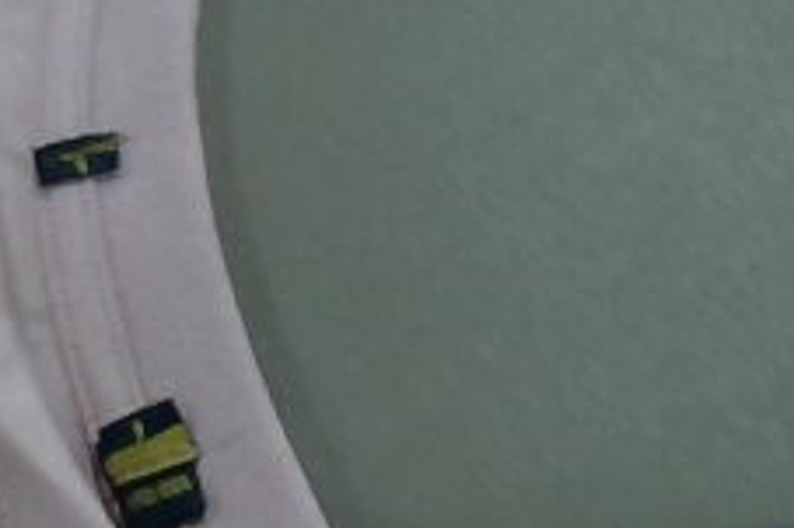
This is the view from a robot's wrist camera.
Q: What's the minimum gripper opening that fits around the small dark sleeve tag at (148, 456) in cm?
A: 1.2 centimeters
